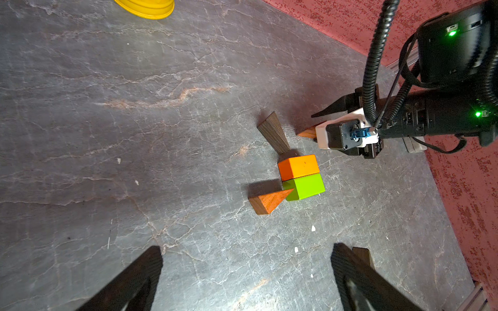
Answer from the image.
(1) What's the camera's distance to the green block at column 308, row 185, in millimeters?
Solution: 273 millimeters
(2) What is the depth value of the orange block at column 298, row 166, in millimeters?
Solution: 273 millimeters
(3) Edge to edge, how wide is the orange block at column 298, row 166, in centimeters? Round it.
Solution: 3 centimeters
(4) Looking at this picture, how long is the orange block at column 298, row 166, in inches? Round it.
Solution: 3 inches
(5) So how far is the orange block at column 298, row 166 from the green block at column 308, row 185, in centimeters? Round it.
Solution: 3 centimeters
